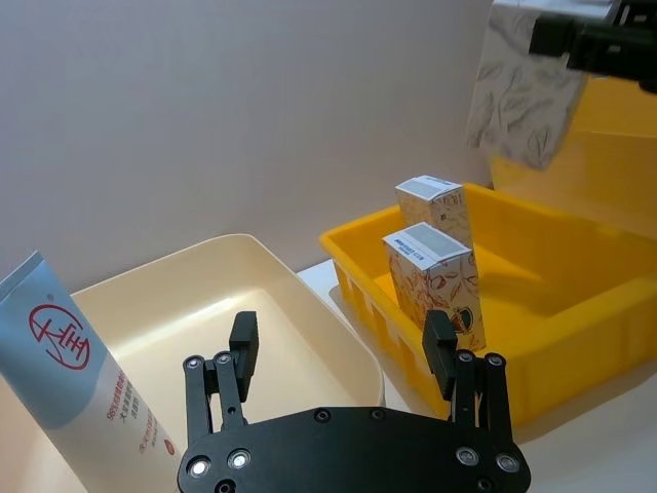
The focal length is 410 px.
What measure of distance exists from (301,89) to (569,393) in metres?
0.38

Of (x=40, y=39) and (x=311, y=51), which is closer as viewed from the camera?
(x=40, y=39)

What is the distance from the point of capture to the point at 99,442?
0.20 meters

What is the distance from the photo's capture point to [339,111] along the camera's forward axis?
18.67 inches

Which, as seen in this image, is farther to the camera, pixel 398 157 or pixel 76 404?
pixel 398 157

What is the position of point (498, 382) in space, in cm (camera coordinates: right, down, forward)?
(6.4, 5.0, 15.1)

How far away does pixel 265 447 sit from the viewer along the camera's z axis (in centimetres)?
11.9

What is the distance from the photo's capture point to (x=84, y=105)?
38.3 centimetres

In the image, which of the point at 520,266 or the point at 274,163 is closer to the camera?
the point at 520,266

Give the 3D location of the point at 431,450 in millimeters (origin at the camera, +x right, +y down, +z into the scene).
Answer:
(30, 59, 117)

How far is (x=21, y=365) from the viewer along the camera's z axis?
0.568 feet

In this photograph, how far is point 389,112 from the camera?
19.61 inches

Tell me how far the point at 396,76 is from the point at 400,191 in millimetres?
184

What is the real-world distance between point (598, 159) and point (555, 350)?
0.22 metres

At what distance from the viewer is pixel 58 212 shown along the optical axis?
40.5 centimetres

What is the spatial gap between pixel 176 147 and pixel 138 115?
46 mm

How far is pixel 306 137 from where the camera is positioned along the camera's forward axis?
47.0 centimetres

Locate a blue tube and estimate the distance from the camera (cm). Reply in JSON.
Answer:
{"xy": [62, 359], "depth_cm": 19.2}
